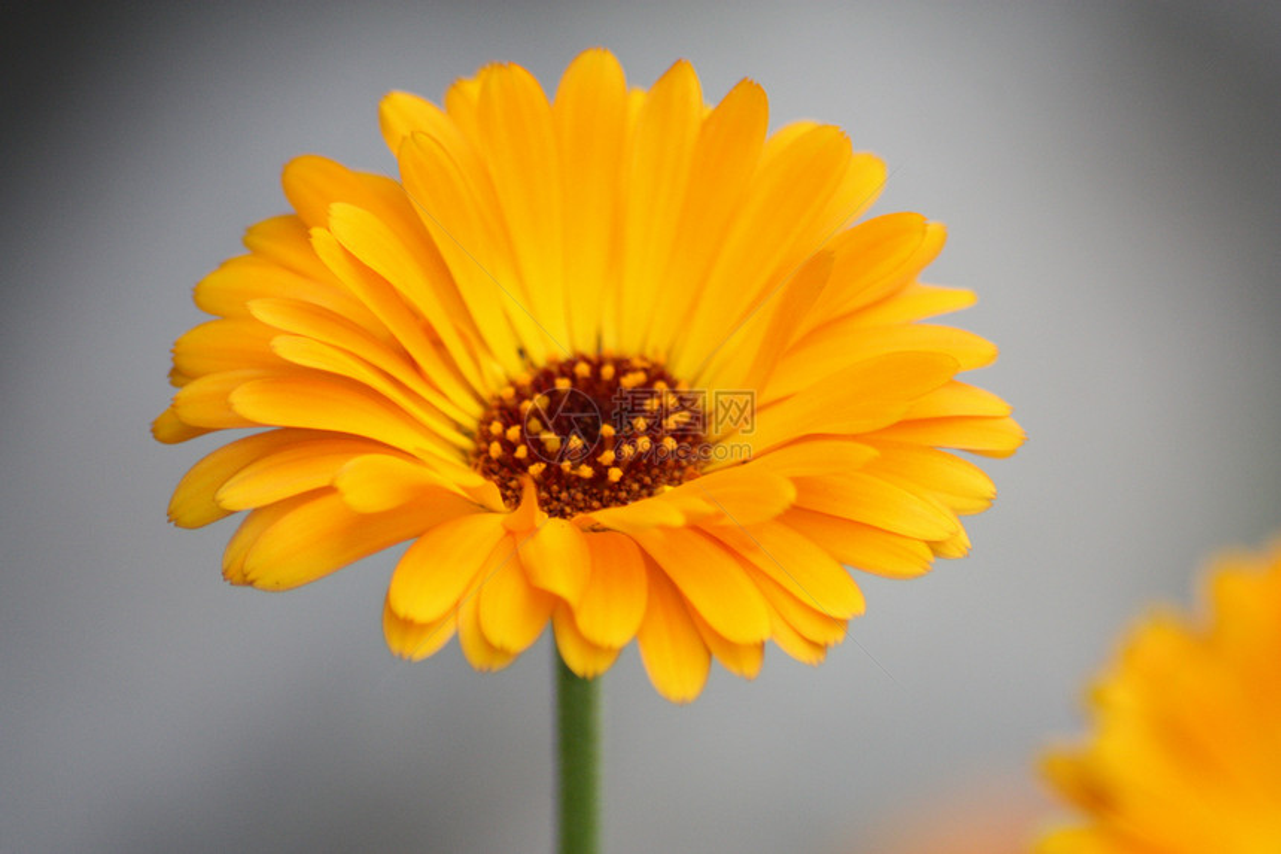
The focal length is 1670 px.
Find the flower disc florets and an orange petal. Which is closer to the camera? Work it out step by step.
Flower disc florets: at (592, 434), depth ≈ 14.1 cm
Orange petal: at (335, 538), depth ≈ 10.8 cm
Comparison: 10.8 < 14.1
Answer: orange petal
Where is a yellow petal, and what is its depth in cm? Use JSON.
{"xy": [590, 181], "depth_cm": 13.2}
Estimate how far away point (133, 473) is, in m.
0.183
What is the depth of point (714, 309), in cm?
13.9
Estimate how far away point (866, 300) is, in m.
0.122
